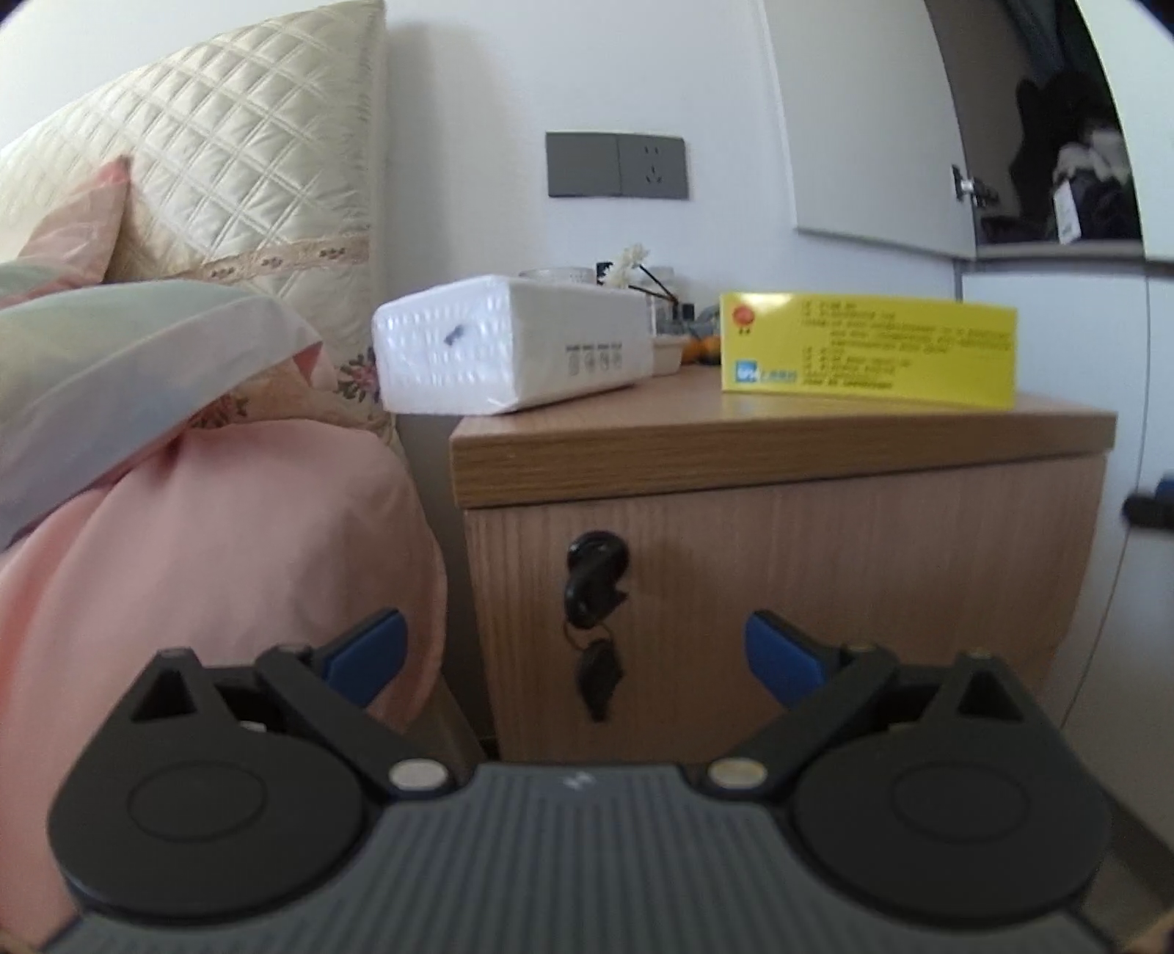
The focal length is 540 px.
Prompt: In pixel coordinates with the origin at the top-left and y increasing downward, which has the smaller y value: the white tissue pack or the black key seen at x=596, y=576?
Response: The white tissue pack.

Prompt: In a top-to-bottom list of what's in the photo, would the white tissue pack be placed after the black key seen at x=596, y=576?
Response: No.

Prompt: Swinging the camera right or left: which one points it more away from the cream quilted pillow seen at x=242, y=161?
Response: Right.

